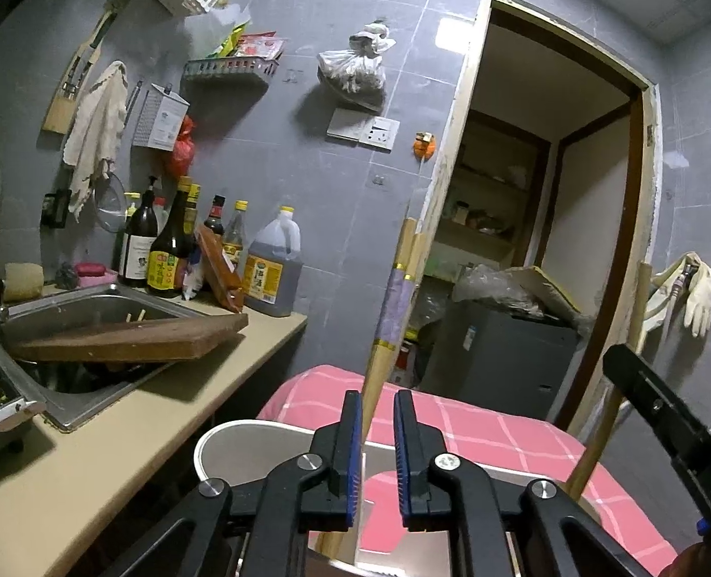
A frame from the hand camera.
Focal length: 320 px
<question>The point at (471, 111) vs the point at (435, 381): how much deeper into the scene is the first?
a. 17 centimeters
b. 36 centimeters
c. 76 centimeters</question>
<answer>b.</answer>
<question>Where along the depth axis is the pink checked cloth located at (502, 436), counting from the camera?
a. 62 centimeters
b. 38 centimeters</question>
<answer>b.</answer>
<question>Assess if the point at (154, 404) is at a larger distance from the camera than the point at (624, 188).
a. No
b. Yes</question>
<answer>a.</answer>
